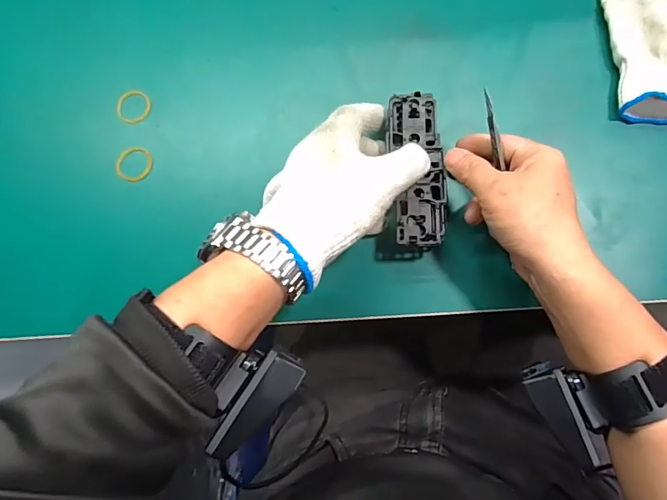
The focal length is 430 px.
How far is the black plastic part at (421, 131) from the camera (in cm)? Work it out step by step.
Endpoints: (411, 92), (424, 251)
True span ≈ 13.0 cm
Span in the image = √((424 − 411)² + (251 − 92)²) = 160 px
Depth = focal length × true span ÷ span in the image = 430 × 13.0 ÷ 160 = 34.9 cm
